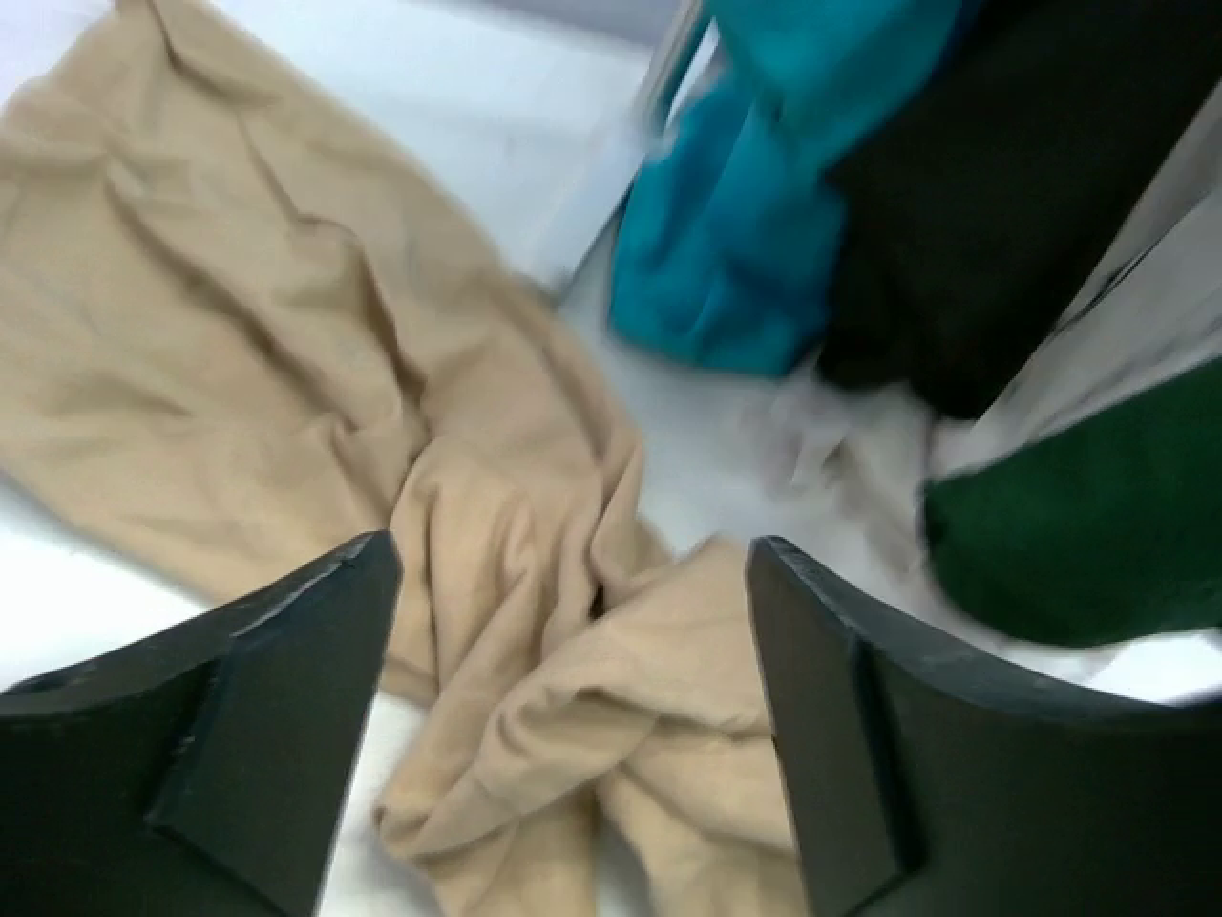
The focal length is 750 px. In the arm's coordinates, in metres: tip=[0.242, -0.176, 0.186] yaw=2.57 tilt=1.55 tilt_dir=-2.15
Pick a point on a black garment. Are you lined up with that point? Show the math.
Black garment: pixel (999, 186)
Spot straight below the gripper: (426, 759)
Offset right in the picture: about 0.125 m
Offset up in the picture: about 0.137 m
Picture right, in the arm's axes = (cos(yaw), sin(yaw)) = (cos(2.57), sin(2.57)) = (-0.841, 0.541)
Picture up, in the arm's axes = (-sin(yaw), cos(yaw)) = (-0.541, -0.841)
Move = offset right * picture right + offset up * picture up = 0.125 * (-0.841, 0.541) + 0.137 * (-0.541, -0.841) = (-0.179, -0.048) m
Target = tip + move = (0.242, -0.176) + (-0.179, -0.048) = (0.063, -0.224) m
Distance to move = sqrt((-0.179)^2 + (-0.048)^2) = 0.185 m
Lined up (within 0.02 m)? 0.185 >= 0.02, so no
